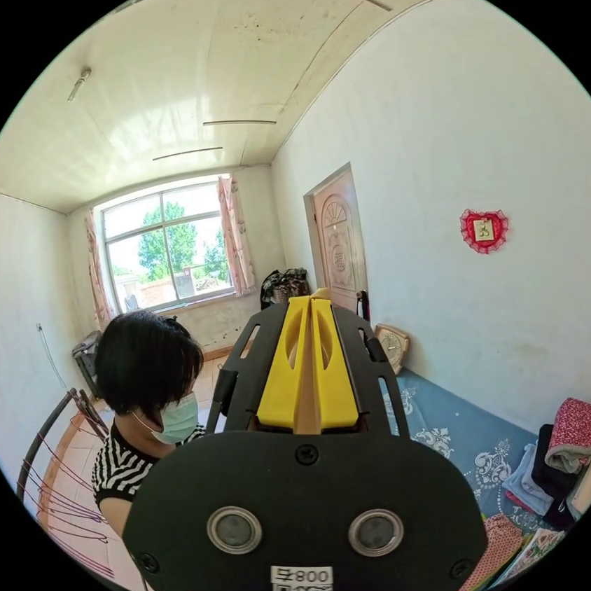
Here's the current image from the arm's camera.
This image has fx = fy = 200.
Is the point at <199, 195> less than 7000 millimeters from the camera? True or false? true
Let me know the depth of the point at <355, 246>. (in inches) roughly 78.9 inches
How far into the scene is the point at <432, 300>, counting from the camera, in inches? roughly 48.5 inches
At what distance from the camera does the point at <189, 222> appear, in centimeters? roughly 312.8 centimeters
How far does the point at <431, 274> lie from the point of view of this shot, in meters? roughly 1.199 meters
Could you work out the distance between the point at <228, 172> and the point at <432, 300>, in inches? roughly 140.2 inches
